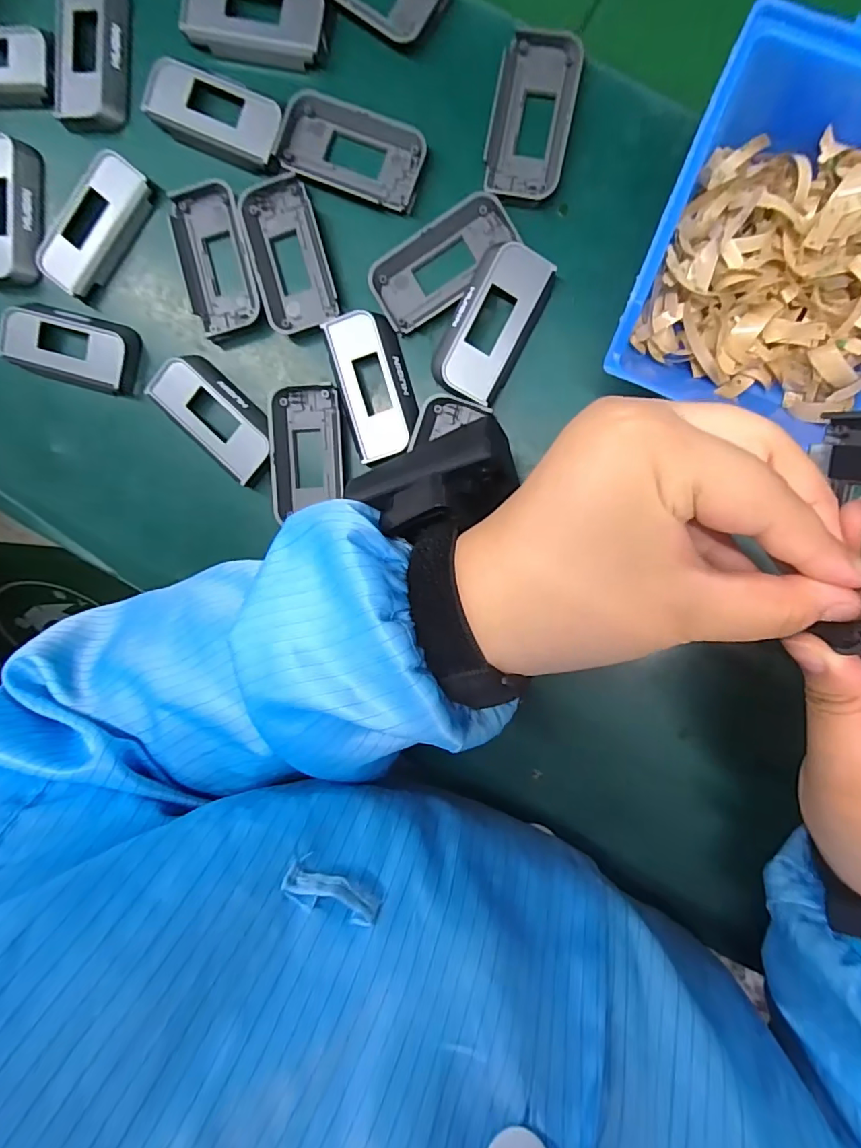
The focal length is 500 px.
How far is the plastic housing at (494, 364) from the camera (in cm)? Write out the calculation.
Edge pixels: (530, 248), (456, 394)
Physical size ≈ 8.1 cm
Size in the image = √((530 - 456)² + (394 - 248)²) = 164 px
Distance = focal length · physical size / size in the image = 500 · 8.1 / 164 = 24.7 cm
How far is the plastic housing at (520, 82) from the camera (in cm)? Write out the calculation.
Edge pixels: (547, 30), (514, 199)
Physical size ≈ 8.4 cm
Size in the image = √((547 - 514)² + (199 - 30)²) = 172 px
Distance = focal length · physical size / size in the image = 500 · 8.4 / 172 = 24.4 cm
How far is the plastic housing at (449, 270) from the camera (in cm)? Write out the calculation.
Edge pixels: (380, 307), (508, 216)
Physical size ≈ 7.8 cm
Size in the image = √((508 - 380)² + (307 - 216)²) = 157 px
Distance = focal length · physical size / size in the image = 500 · 7.8 / 157 = 24.8 cm
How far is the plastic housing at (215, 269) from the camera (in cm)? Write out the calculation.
Edge pixels: (195, 186), (233, 333)
Physical size ≈ 8.0 cm
Size in the image = √((233 - 195)² + (333 - 186)²) = 152 px
Distance = focal length · physical size / size in the image = 500 · 8.0 / 152 = 26.3 cm
